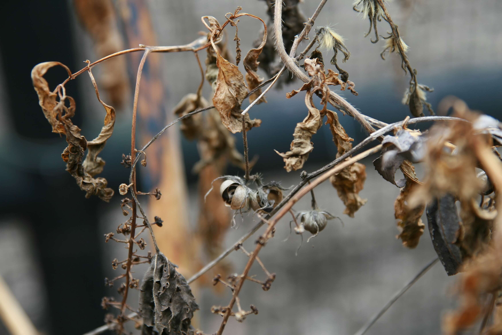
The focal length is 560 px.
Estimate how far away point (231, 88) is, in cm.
15.8
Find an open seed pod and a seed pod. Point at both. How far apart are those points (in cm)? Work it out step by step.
Open seed pod: pixel (268, 197), depth ≈ 16.9 cm
Seed pod: pixel (314, 220), depth ≈ 15.9 cm
Offset across the image ≈ 1.4 cm
Depth offset = 16.9 − 15.9 = 1.0 cm
Distance = √(offset across the image² + depth offset²) = √(1.4² + 1.0²) = 1.7 cm
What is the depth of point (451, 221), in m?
0.13
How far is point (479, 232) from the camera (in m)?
0.13
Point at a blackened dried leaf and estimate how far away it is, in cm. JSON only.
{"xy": [74, 136], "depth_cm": 15.3}
